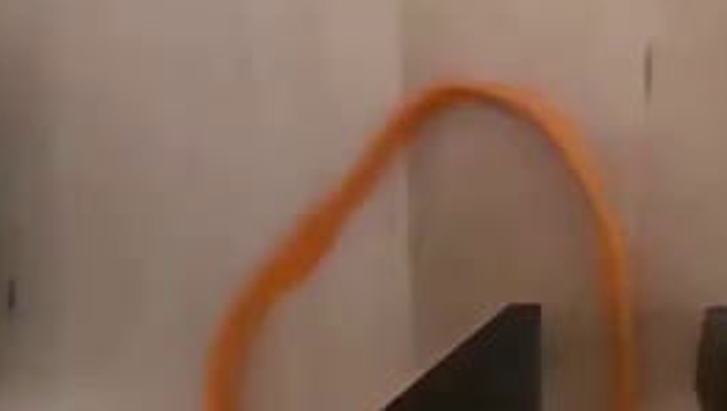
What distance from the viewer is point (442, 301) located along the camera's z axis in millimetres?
108

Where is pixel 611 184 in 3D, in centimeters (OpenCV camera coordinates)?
(3.0, -0.2, 10.4)

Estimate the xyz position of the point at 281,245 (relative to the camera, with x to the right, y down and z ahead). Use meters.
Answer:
(-0.009, 0.005, 0.113)

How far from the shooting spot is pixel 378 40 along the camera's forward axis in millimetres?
111

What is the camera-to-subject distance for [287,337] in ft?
0.370

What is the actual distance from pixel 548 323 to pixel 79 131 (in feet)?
0.204

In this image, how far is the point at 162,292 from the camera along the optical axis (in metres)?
0.116

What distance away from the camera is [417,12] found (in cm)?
11.0

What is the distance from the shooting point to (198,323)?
0.115m

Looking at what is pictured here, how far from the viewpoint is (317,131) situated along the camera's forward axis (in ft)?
0.369

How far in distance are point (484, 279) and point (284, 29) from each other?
1.54 inches

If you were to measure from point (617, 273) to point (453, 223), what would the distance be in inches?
0.81

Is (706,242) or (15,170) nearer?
(706,242)

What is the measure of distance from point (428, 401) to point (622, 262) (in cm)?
3.6

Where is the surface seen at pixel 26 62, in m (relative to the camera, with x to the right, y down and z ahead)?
(-0.040, -0.018, 0.121)

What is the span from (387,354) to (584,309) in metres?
0.024

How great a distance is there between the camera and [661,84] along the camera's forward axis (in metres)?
0.103

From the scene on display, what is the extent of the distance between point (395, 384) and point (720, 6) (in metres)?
0.060

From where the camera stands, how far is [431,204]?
0.109m
